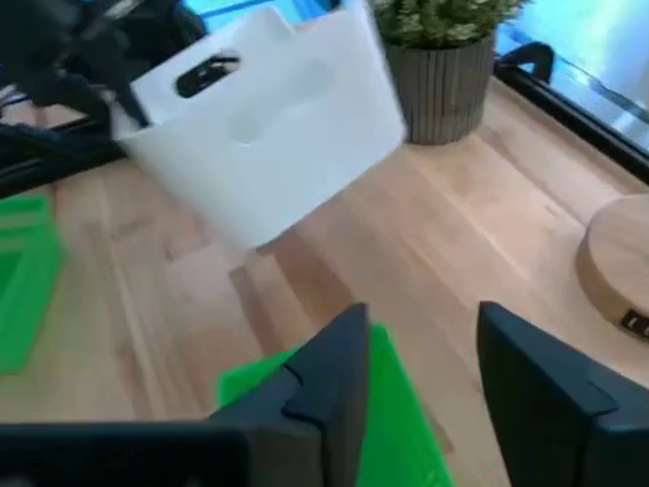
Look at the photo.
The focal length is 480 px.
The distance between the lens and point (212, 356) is 38.8 cm.
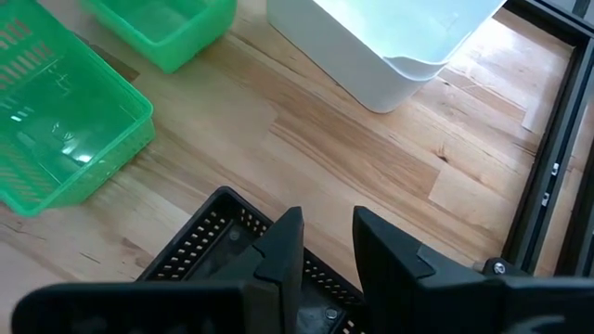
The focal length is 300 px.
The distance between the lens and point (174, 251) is 20.6 cm.
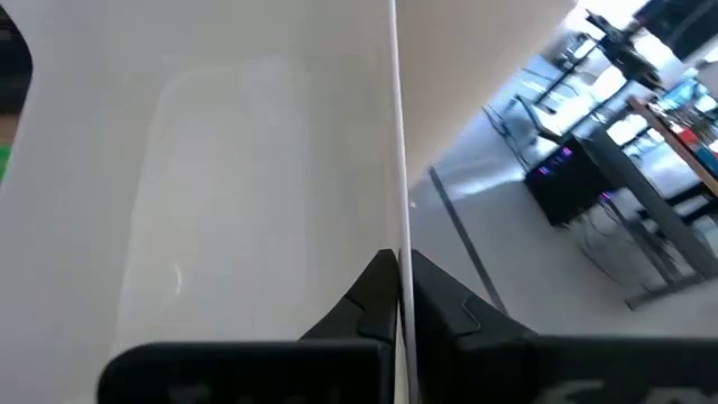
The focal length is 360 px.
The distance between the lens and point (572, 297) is 240.5 cm.
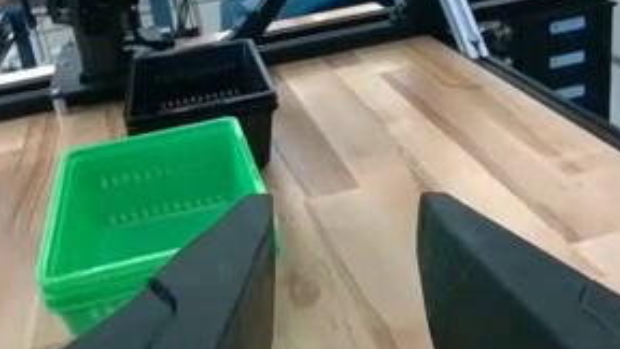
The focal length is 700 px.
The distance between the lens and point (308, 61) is 78.0 cm.
